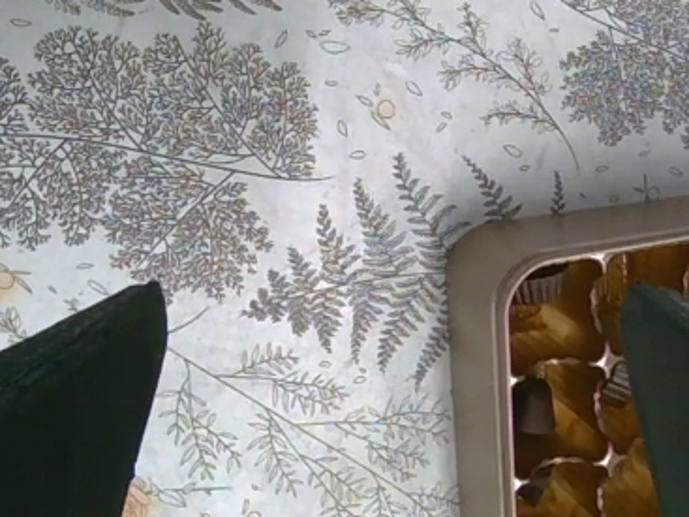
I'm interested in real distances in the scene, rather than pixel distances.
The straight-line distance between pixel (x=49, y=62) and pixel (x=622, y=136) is 23.5 centimetres.
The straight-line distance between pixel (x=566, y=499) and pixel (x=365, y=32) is 21.0 centimetres.
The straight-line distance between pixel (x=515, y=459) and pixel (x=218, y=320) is 13.2 centimetres.
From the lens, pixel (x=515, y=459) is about 32.9 centimetres away.
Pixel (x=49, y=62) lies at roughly 29.4 centimetres from the camera.
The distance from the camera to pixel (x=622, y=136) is 34.7 centimetres.
